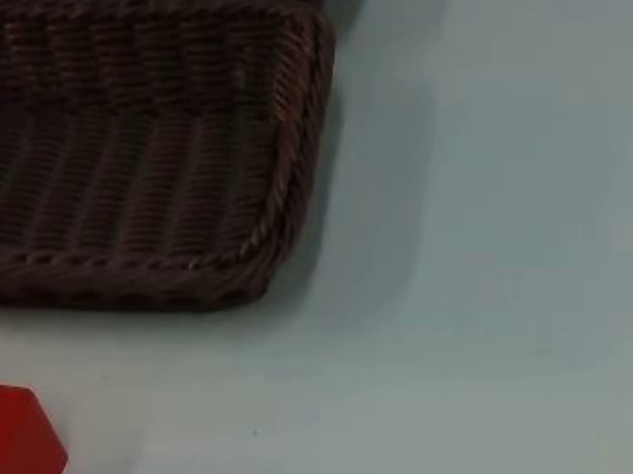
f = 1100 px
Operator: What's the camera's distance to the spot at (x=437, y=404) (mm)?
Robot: about 467 millimeters
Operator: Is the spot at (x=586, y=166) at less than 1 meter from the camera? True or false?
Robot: true
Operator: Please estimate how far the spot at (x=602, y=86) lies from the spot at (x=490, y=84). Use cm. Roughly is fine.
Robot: about 6 centimeters
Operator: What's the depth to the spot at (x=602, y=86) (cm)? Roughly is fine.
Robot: about 61 centimeters
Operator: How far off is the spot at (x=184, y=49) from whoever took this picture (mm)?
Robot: about 593 millimeters
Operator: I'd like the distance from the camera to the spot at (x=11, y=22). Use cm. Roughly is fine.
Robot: about 60 centimeters
